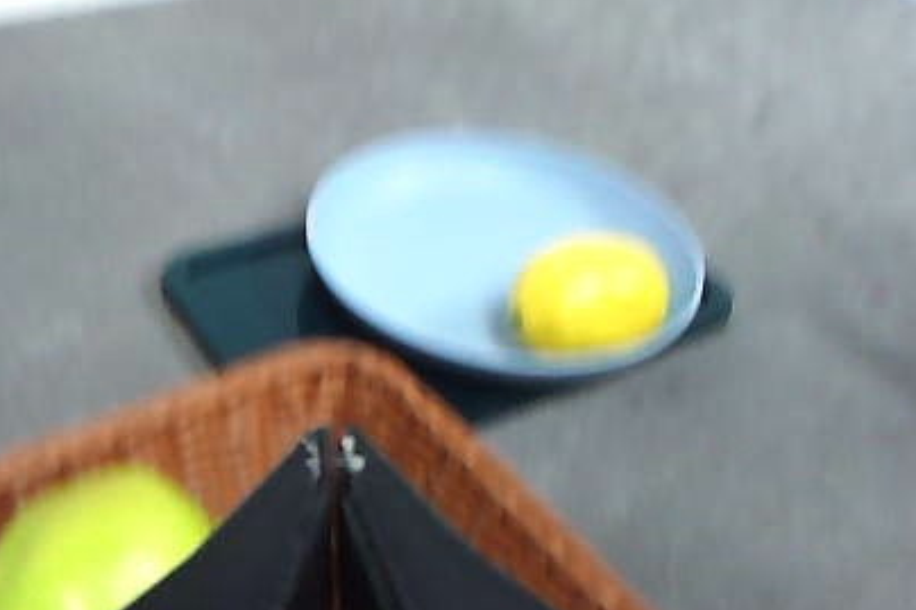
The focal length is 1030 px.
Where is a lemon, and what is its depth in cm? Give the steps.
Pixel: (592, 289)
Opposite edges: (513, 291), (667, 291)
Apparent span = 667 - 513 = 154 px
True span: about 7.0 cm
Depth = focal length * true span / apparent span = 1030 * 7.0 / 154 = 46.8 cm
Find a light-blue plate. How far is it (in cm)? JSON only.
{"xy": [425, 221], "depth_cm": 59.0}
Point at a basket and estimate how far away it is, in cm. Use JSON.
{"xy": [214, 434], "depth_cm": 37.7}
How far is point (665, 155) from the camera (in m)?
0.691
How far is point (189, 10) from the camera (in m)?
0.832
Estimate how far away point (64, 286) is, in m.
0.530
